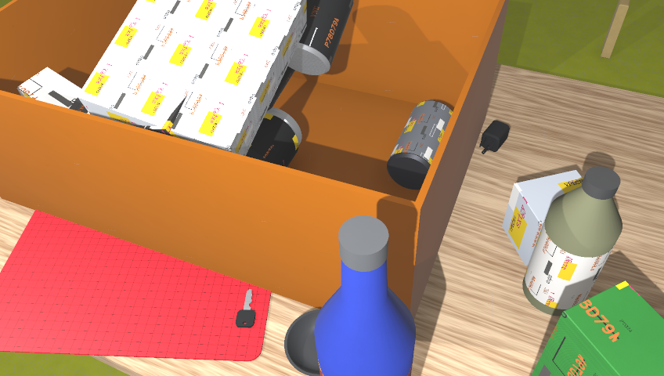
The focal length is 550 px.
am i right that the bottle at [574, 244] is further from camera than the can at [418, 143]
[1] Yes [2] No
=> [2] No
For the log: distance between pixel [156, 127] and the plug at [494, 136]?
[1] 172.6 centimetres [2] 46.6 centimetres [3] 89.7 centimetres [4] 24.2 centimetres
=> [2] 46.6 centimetres
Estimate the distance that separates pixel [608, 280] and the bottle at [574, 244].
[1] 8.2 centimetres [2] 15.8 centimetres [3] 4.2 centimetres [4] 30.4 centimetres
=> [2] 15.8 centimetres
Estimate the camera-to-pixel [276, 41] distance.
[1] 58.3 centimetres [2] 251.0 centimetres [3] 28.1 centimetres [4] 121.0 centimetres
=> [1] 58.3 centimetres
